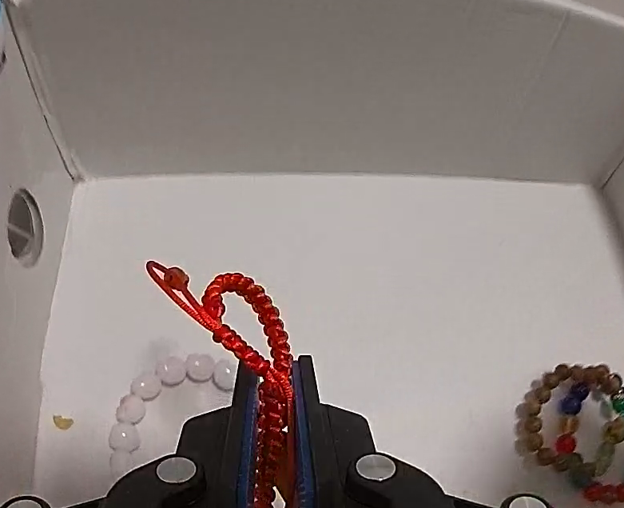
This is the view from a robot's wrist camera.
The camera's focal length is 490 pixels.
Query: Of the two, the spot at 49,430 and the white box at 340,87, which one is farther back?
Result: The farther one is the white box at 340,87.
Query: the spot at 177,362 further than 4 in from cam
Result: yes
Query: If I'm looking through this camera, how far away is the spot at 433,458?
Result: Its depth is about 7.4 in.
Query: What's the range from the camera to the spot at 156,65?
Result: Somewhere near 7.4 in.
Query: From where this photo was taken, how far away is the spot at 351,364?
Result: 8.2 in.
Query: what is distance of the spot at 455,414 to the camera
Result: 7.9 in.
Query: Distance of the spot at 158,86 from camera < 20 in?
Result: yes
